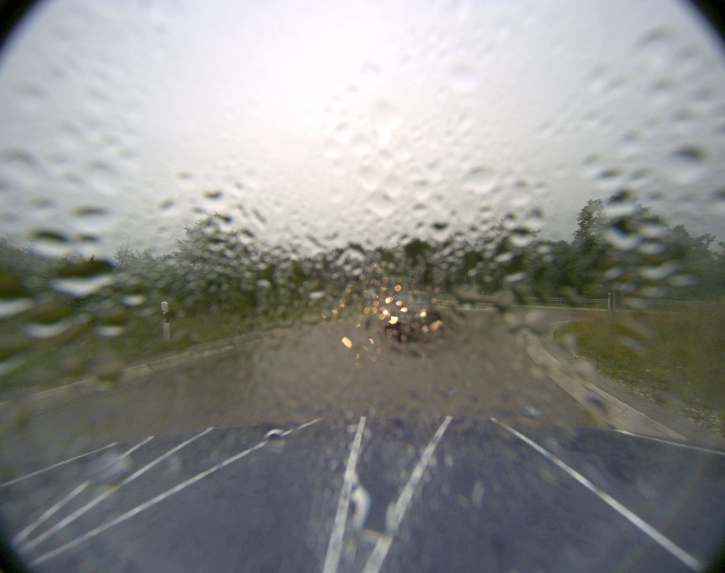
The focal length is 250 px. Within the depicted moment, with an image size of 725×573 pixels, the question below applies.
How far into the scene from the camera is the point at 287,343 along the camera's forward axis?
7673 mm

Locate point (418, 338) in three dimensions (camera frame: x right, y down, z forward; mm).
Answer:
(1794, 1626, 8351)

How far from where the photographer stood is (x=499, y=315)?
16.1m

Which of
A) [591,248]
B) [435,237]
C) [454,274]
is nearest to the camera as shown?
[591,248]

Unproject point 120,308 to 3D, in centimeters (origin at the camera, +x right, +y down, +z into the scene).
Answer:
(-888, 69, 929)

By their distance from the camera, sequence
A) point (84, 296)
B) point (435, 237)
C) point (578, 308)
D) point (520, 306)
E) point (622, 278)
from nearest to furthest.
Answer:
point (84, 296)
point (578, 308)
point (520, 306)
point (622, 278)
point (435, 237)

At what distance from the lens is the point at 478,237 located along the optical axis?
37.4 metres

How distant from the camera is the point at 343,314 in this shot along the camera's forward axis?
1376 centimetres

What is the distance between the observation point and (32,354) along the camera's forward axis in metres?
5.74

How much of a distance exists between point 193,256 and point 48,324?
18.9ft

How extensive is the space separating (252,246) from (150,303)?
5.43 meters

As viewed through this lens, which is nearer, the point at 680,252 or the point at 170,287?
the point at 170,287

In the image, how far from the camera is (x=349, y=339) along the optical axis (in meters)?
8.19

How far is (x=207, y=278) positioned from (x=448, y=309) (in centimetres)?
1670

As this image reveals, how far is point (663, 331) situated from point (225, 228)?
1688cm

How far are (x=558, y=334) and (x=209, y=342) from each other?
10.7 meters

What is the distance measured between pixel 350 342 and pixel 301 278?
1682cm

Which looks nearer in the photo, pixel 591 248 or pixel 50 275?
pixel 50 275

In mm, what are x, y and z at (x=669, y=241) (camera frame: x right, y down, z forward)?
(88555, -13932, 73850)

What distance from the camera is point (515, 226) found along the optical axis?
3465 cm

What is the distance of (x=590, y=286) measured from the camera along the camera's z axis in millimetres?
26849

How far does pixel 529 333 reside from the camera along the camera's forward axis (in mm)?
9291

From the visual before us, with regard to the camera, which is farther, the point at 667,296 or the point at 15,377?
the point at 667,296
